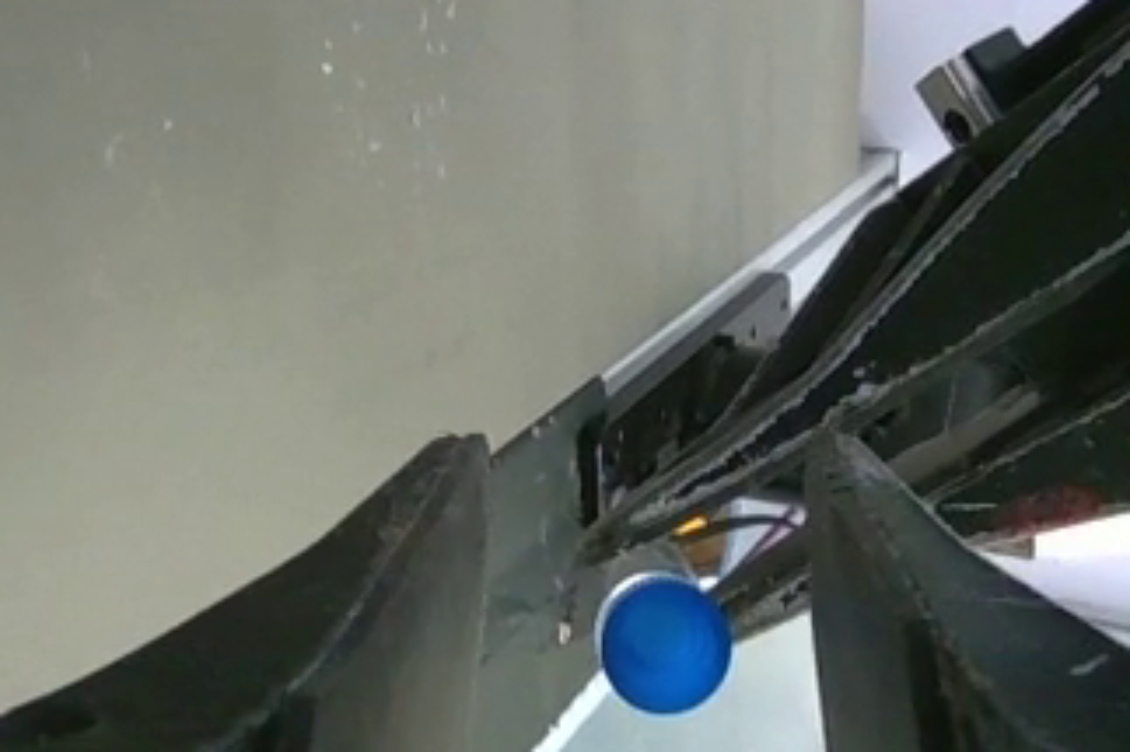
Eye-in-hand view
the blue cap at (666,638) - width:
1.3 centimetres
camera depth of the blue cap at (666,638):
13.4 centimetres
